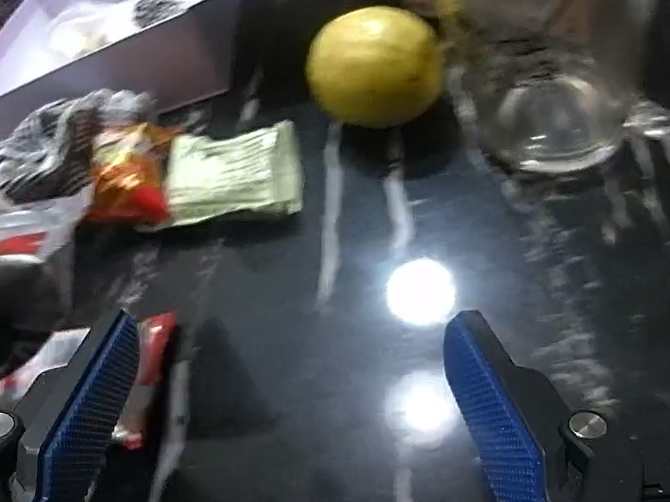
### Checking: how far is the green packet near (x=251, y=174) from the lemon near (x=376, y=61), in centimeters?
7.6 centimeters

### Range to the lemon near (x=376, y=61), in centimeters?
21.1 centimeters

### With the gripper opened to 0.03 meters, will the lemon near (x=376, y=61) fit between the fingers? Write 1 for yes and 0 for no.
0

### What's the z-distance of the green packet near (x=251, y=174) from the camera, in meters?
0.240 meters

